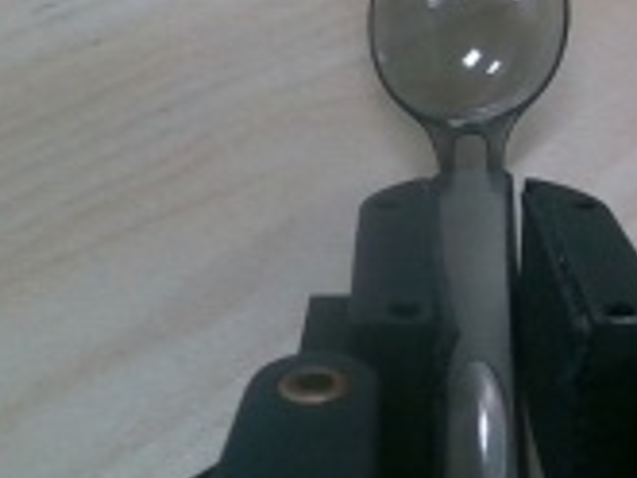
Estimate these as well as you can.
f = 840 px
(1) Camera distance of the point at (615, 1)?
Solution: Around 13.8 centimeters.
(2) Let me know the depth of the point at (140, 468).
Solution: Maybe 10.4 centimeters.
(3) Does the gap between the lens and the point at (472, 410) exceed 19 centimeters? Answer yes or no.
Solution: no
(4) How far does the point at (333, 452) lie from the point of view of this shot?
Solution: Estimated at 6.2 centimeters.
